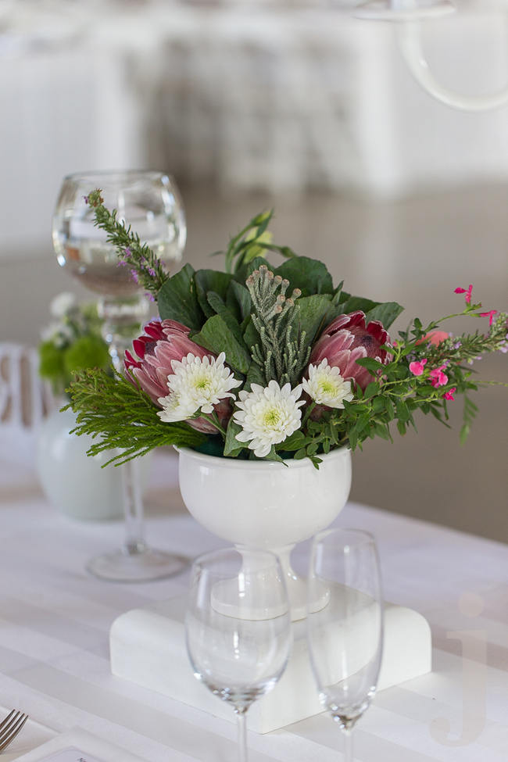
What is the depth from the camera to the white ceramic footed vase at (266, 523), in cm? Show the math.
Edge pixels: (179, 484), (351, 484)
Physical span parallel to the image plane ≈ 14.2 cm
Apparent span = 351 − 179 = 172 px
Focal length ≈ 2330 px
Depth = focal length × physical span / apparent span = 2330 × 14.2 / 172 = 192.4 cm
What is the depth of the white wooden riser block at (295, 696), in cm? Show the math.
Edge pixels: (111, 672), (431, 668)
Physical span parallel to the image plane ≈ 26.8 cm
Apparent span = √((431 − 111)² + (672 − 668)²) = 320 px
Depth = focal length × physical span / apparent span = 2330 × 26.8 / 320 = 195.1 cm
